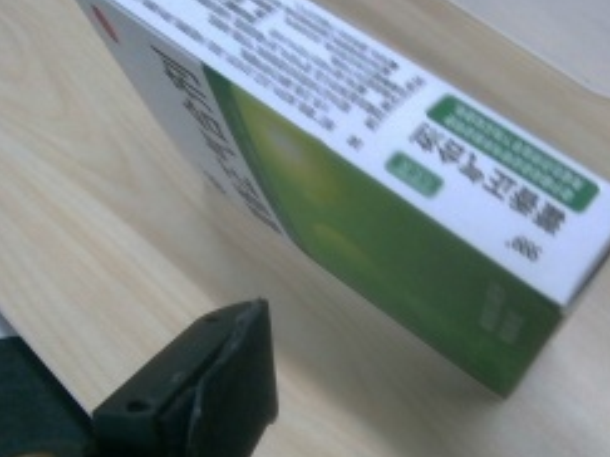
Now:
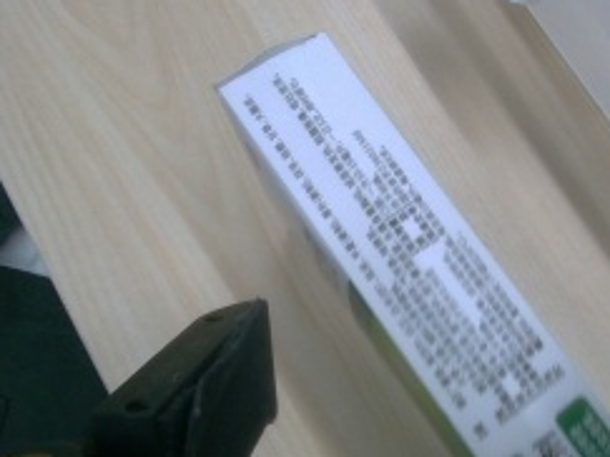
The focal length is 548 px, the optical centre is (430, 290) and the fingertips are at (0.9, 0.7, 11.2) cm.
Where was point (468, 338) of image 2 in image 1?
[322, 72]
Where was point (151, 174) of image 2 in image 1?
[63, 174]
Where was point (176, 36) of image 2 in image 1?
[64, 57]
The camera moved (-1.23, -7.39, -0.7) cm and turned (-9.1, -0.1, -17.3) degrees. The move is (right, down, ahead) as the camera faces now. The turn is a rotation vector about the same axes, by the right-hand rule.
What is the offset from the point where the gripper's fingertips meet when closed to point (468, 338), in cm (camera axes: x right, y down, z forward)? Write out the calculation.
Same point in image 1: (322, 72)
Lens distortion: small
Corrected for the turn = (322, 72) rotated by (9.1, 0.1, 17.3) degrees = (403, -60)
Shift in y = -60 - 338 = -398 px
Pixels from centre = -60 - 290 = -350 px
Depth = (focal length * move down - pixels from centre * move ahead) / shift = (548 * (-7.39) - (-350) * (-0.7)) / (-398) = (-4049.72 - 245) / (-398) = -4294.72 / (-398) = 10.8 cm
Right of the camera = (x - centre x) * depth / focal length = (468 - 430) * 10.8 / 548 = 0.7 cm
Down from the camera = (y - centre y) * depth / focal length = (338 - 290) * 10.8 / 548 = 0.9 cm
From the fingertips = (right, down, depth) - fingertips = (0.7, 0.9, 10.8) - (0.9, 0.7, 11.2) = (-0.2, 0.2, -0.4) cm
Would closing now pinch that exact spot? yes
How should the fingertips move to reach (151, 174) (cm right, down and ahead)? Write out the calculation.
Same point in image 1: (63, 174)
Lens distortion: small
Corrected for the turn = (63, 174) rotated by (9.1, 0.1, 17.3) degrees = (108, -33)
Shift in y = -33 - 174 = -207 px
Pixels from centre = -33 - 290 = -323 px
Depth = (focal length * move down - pixels from centre * move ahead) / shift = (548 * (-7.39) - (-323) * (-0.7)) / (-207) = (-4049.72 - 226.1) / (-207) = -4275.82 / (-207) = 20.7 cm
Right of the camera = (x - centre x) * depth / focal length = (151 - 430) * 20.7 / 548 = -10.5 cm
Down from the camera = (y - centre y) * depth / focal length = (174 - 290) * 20.7 / 548 = -4.4 cm
From the fingertips = (right, down, depth) - fingertips = (-10.5, -4.4, 20.7) - (0.9, 0.7, 11.2) = (-11.4, -5.1, 9.5) cm
Would closing now pinch that exact spot? no
